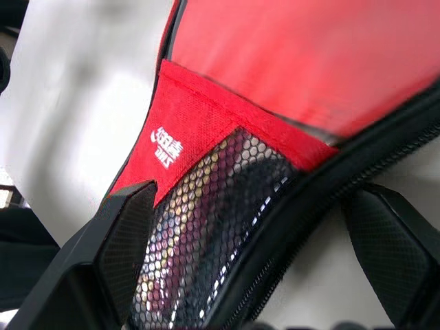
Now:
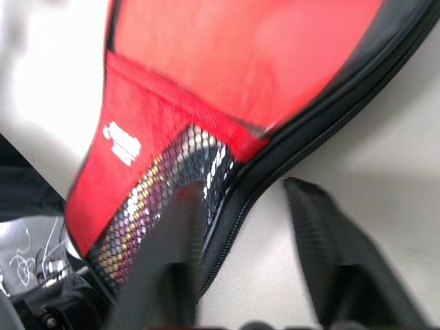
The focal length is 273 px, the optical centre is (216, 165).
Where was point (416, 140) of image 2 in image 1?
out of view
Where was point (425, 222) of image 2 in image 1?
out of view
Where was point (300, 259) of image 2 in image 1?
on the gripper
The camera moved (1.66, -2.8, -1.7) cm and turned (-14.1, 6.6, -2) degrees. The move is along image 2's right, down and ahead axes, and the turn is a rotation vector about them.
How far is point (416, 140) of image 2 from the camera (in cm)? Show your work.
Match in image 1: out of view, so can't triangulate
Depth by eye ≈ 9.6 cm
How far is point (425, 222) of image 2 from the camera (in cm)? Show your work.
Match in image 1: out of view, so can't triangulate
Depth by eye ≈ 9.8 cm
